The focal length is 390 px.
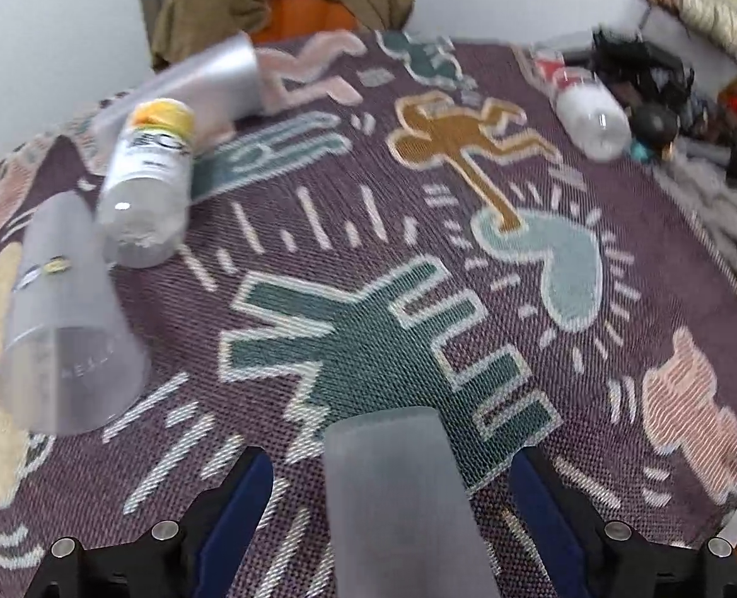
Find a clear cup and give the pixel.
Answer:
(64, 339)

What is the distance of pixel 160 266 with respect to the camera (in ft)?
0.77

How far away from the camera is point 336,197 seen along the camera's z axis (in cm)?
27.8

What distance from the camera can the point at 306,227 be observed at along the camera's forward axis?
0.854ft

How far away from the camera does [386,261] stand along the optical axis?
250 millimetres

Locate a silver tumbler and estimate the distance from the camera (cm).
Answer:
(209,80), 26.5 cm

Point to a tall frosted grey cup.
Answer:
(417, 566)

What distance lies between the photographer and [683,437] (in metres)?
0.20

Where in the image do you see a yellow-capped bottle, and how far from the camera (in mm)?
(149, 188), 203 mm

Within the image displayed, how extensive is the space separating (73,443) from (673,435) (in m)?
0.39

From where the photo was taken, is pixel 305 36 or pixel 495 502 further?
pixel 305 36

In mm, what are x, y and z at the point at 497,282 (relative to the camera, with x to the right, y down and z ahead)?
(86, -12, 249)

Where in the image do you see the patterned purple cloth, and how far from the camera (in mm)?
(606, 213), 307 mm

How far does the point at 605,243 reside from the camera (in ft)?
0.93

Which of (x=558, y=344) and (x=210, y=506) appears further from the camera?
(x=558, y=344)

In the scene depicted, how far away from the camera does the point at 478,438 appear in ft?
0.64

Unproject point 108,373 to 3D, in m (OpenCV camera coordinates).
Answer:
(-0.130, 0.033, 0.159)

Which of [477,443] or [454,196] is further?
[454,196]

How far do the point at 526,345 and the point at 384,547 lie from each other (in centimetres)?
15.6

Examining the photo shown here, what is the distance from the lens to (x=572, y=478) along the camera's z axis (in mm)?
183

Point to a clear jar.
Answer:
(591, 112)

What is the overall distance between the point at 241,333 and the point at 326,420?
0.07m

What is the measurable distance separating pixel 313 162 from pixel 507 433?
24.3 centimetres
